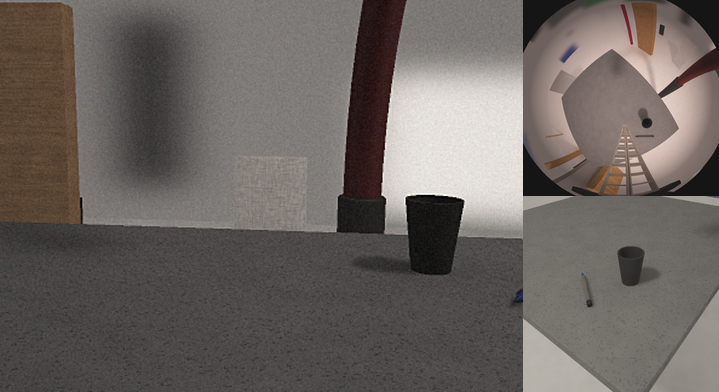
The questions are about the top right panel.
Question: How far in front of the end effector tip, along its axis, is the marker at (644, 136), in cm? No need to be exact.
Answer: 21

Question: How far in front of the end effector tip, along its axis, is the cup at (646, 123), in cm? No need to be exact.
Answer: 26

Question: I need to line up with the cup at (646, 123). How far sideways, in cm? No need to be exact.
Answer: 17 to the right

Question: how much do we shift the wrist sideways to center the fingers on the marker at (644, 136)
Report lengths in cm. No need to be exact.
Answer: 16 to the right

